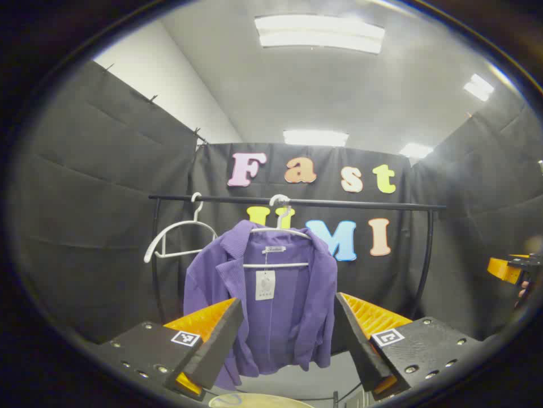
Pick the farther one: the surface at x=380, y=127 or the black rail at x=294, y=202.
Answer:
The surface at x=380, y=127.
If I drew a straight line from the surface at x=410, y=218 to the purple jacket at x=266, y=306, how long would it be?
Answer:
1.31 meters.
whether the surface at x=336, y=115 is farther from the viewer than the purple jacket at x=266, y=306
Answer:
Yes.
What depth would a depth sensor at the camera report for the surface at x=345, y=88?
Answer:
1.88 meters.
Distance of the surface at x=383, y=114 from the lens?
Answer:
2.20 meters.
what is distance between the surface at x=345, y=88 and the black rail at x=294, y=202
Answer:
2.50 meters.
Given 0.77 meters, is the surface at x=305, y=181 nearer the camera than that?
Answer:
No.
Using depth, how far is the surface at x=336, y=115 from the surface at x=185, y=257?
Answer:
3.05 meters.
